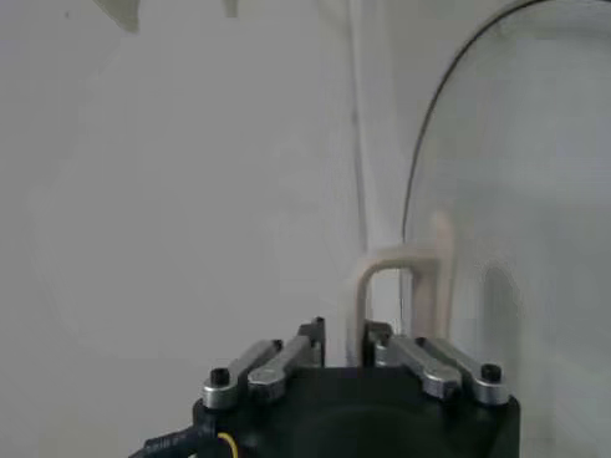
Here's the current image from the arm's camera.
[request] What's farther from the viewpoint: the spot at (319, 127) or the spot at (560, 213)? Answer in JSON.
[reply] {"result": "spot at (319, 127)"}
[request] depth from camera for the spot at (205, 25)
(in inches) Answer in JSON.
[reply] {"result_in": 18.9}
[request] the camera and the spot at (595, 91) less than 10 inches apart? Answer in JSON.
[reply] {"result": true}
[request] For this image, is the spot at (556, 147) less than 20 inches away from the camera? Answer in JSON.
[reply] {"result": true}
